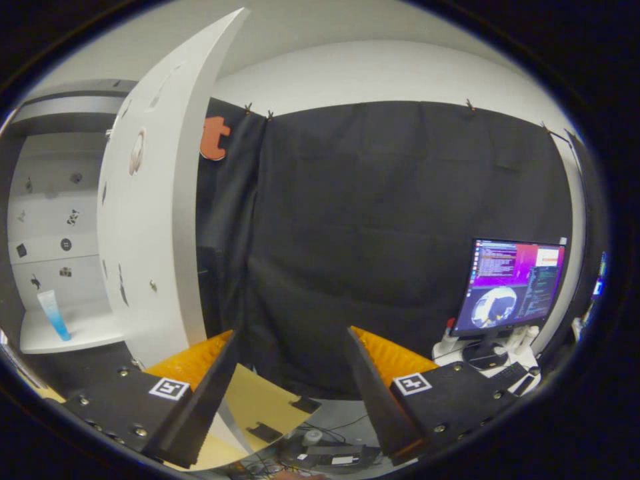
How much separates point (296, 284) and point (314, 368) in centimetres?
59.8

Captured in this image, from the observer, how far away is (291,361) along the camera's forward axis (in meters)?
1.113

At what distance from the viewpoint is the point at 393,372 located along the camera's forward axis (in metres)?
0.086

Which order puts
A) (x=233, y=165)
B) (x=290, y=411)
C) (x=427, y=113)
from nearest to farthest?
(x=290, y=411), (x=427, y=113), (x=233, y=165)

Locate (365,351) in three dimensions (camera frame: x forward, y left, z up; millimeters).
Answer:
(111, -29, -74)

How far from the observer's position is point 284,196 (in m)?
1.093

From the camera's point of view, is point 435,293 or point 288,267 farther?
point 288,267

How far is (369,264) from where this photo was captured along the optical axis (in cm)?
93.8

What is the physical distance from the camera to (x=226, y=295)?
1120mm

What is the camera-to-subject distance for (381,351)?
0.109 metres

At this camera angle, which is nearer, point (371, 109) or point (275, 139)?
point (371, 109)

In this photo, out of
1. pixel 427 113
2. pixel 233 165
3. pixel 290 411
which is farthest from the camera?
pixel 233 165

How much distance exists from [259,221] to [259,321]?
67.3 cm

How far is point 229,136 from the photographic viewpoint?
3.223 feet

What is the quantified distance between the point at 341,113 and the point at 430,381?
118.9 centimetres

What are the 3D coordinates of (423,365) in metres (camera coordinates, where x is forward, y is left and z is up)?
(0.088, -0.058, -0.074)

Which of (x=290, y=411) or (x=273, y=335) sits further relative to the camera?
(x=273, y=335)

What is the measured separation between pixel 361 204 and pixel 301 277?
487 millimetres

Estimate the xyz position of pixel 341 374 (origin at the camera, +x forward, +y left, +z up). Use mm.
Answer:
(994, -144, -847)

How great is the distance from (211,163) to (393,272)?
1043 mm

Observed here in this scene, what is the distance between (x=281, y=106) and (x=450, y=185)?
3.432 ft

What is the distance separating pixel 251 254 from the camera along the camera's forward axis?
1.174 m

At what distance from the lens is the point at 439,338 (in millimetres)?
813
